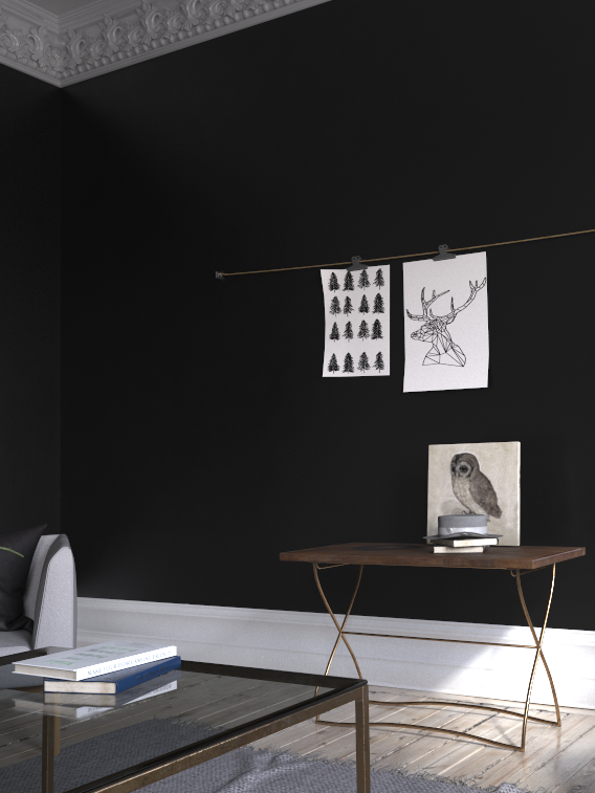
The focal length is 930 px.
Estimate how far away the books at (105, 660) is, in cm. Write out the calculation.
Edge pixels: (27, 675), (171, 645)
Real size ≈ 35.8 cm
Apparent size = √((171 - 27)² + (675 - 645)²) = 147 px
Depth = focal length · real size / apparent size = 930 · 35.8 / 147 = 226.5 cm
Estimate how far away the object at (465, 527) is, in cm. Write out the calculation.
Edge pixels: (436, 536), (501, 535)
Real size ≈ 26.0 cm
Apparent size = √((501 - 436)² + (536 - 535)²) = 65 px
Depth = focal length · real size / apparent size = 930 · 26.0 / 65 = 372.0 cm
